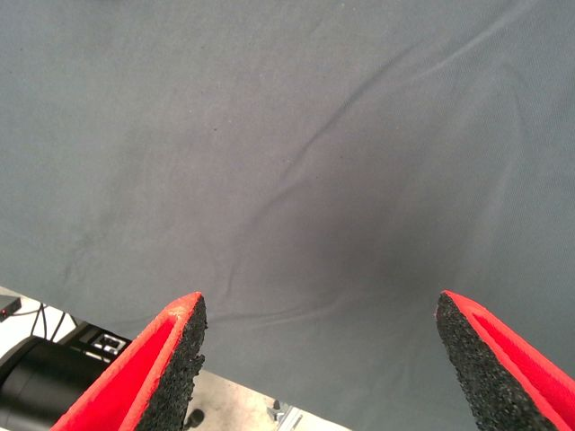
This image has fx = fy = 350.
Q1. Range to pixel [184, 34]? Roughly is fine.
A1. 21 cm

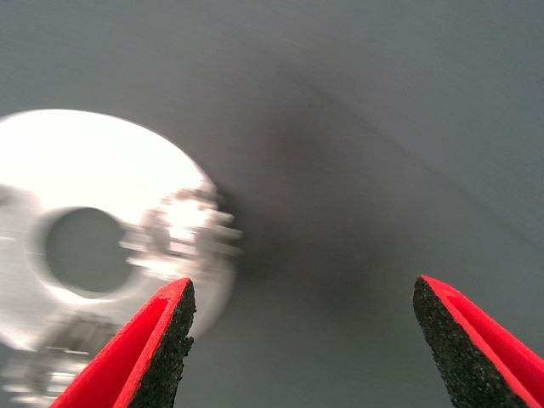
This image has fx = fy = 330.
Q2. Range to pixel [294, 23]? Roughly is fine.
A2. 14 cm

